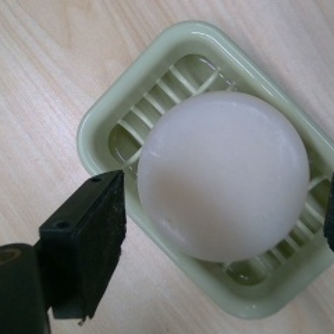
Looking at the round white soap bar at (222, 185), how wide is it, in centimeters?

6.3 cm

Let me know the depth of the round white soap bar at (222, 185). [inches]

4.4 in

